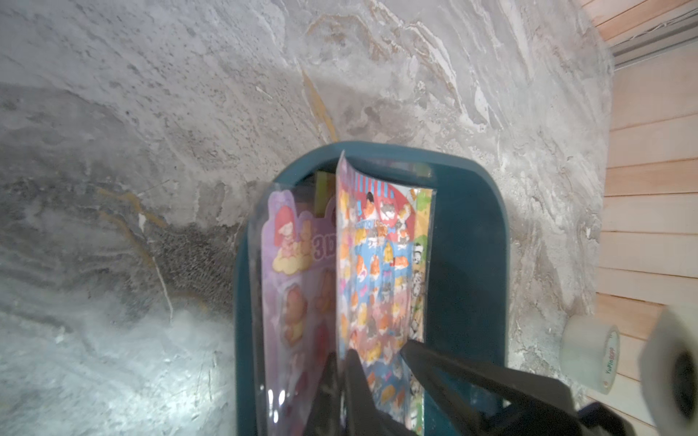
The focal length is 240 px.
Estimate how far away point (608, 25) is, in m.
0.434
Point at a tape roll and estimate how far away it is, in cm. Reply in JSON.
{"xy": [590, 350], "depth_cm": 35.3}
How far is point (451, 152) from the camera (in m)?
0.223
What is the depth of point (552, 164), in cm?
33.2
